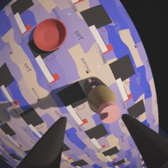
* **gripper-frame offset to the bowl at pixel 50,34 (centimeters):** left: 9.3, up: 13.0, forward: 15.3
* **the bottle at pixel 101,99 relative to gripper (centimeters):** right: 1.5, up: 0.6, forward: 3.8
